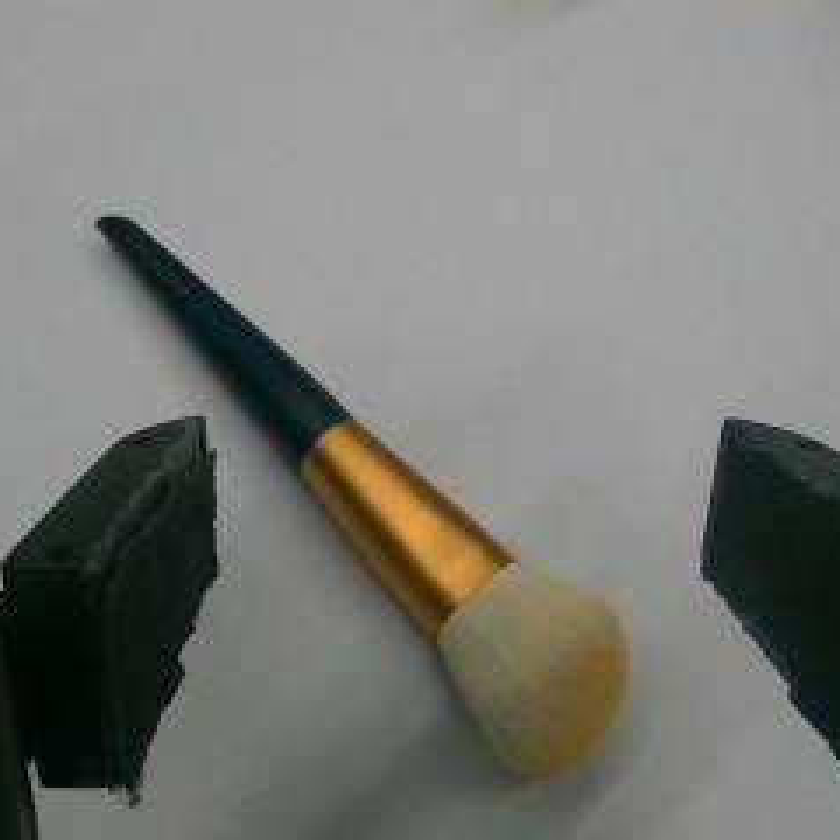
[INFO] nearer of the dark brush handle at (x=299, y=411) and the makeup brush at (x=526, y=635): the makeup brush
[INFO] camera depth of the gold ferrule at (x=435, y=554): 14.8cm
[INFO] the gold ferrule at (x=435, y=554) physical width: 1.9cm
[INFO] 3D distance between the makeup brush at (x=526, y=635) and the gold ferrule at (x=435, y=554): 2.3cm
